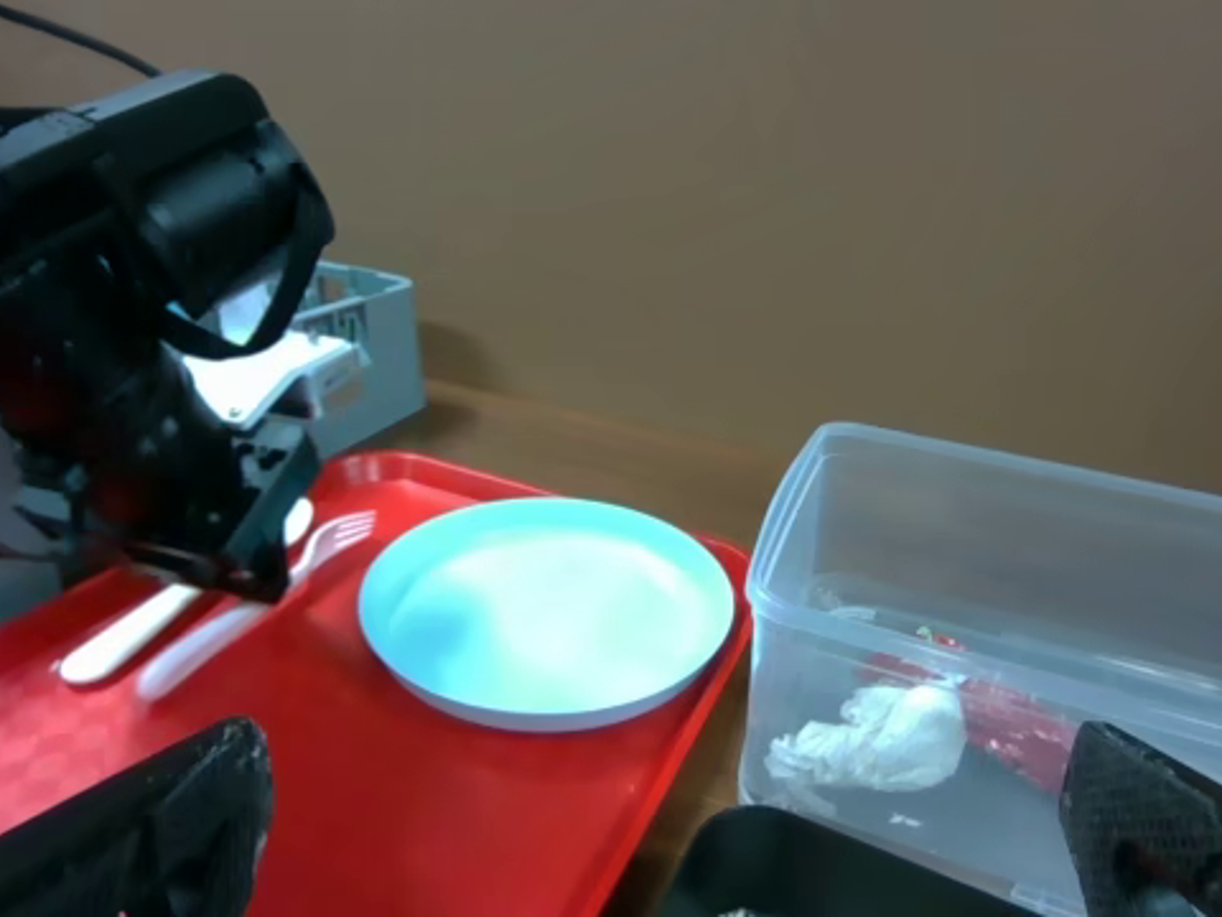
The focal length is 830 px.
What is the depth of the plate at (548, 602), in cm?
39.8
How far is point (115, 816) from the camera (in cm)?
6.9
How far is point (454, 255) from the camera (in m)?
0.67
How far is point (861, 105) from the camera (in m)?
0.52
